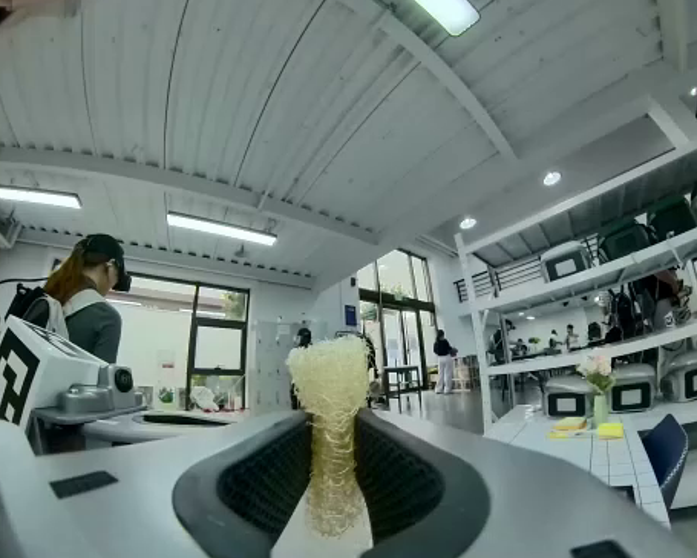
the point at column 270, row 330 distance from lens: 340.6 centimetres
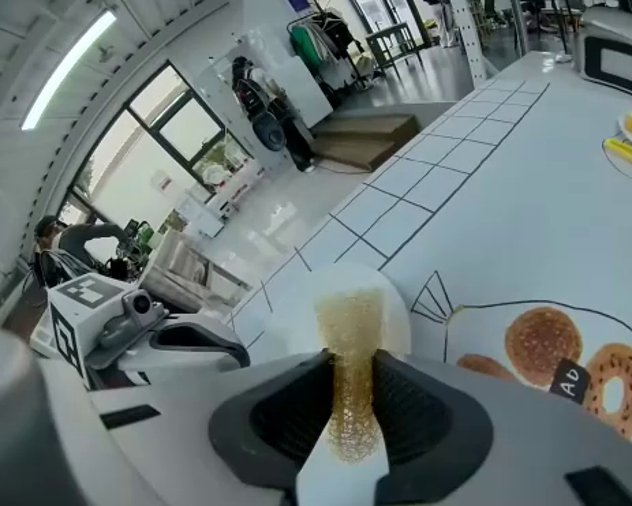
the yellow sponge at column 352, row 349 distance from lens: 9.3 centimetres
